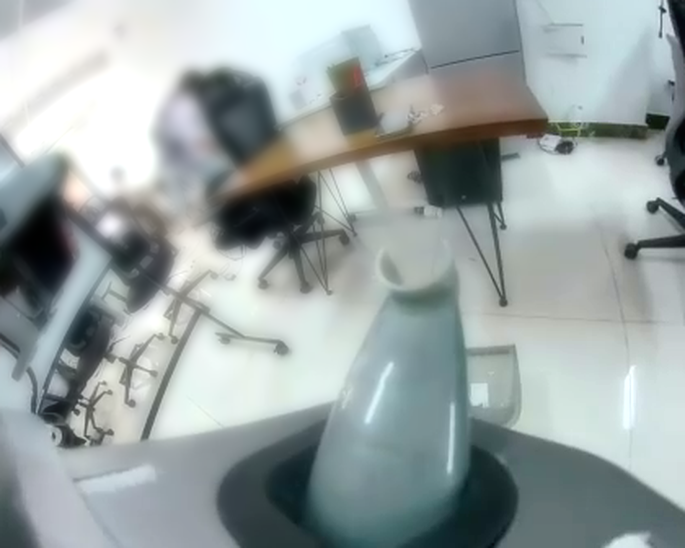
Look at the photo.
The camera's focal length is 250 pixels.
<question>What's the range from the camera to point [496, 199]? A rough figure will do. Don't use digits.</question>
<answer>one thousand one hundred thirty-one millimetres</answer>
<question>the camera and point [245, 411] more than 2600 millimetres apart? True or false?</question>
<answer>false</answer>
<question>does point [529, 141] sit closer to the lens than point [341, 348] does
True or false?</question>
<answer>false</answer>
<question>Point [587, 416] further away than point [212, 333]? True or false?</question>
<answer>false</answer>
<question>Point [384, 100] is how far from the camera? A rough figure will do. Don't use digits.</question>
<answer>six hundred eighty-two millimetres</answer>
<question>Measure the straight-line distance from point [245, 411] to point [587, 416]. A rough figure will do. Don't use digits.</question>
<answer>one thousand four hundred twenty-six millimetres</answer>
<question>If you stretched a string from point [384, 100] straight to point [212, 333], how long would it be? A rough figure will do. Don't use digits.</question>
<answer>one thousand six hundred ninety-three millimetres</answer>
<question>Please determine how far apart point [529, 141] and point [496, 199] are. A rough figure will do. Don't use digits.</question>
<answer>eight hundred fifty-eight millimetres</answer>
